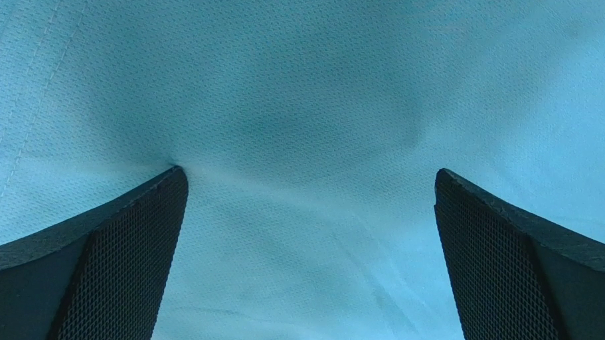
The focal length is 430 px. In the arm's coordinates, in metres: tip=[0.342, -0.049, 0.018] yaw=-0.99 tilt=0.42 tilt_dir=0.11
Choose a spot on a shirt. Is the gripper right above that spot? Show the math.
Shirt: at (309, 29)
Spot straight below the gripper: (303, 159)
Error right in the picture ~ 0.001 m
Error up in the picture ~ 0.049 m
Picture right, in the arm's axes = (cos(yaw), sin(yaw)) = (cos(-0.99), sin(-0.99)) = (0.549, -0.836)
Picture up, in the arm's axes = (-sin(yaw), cos(yaw)) = (0.836, 0.549)
Move = error right * picture right + error up * picture up = 0.001 * (0.549, -0.836) + 0.049 * (0.836, 0.549) = (0.042, 0.026) m
Goal = tip + move = (0.342, -0.049) + (0.042, 0.026) = (0.384, -0.023) m
Length of the move = sqrt(0.042**2 + 0.026**2) = 0.049 m
Lined up (within 0.02 m)? 0.049 >= 0.02, so no
